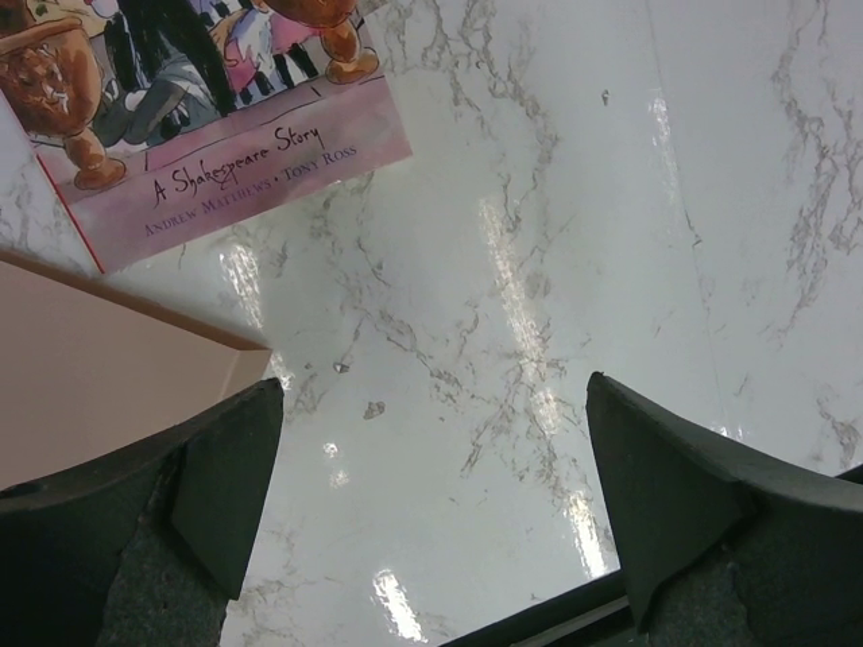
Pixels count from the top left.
Input: If you crop this photo from the bottom edge upward, is the brown Edward Tulane book at (103, 370) the last of the two to be cut away, compared with the pinkish-purple book at (178, 117)?
Output: No.
Input: Which direction, right or left, do you sweep the brown Edward Tulane book at (103, 370) to get it farther from the gripper, as the camera sees it?
Output: Left.
Input: Is there more horizontal room between the pinkish-purple book at (178, 117) and the right edge of the photo than between it and the left edge?
Output: Yes.
Input: Suppose the picture is drawn on a screen starting at its top row. Which shows up first, the brown Edward Tulane book at (103, 370) or the pinkish-purple book at (178, 117)?
Output: The pinkish-purple book.
Input: Suppose two grippers wait at opposite side edges of the image. Which one, left or right, has the longer reach to the brown Edward Tulane book at (103, 370)?
Output: Right.
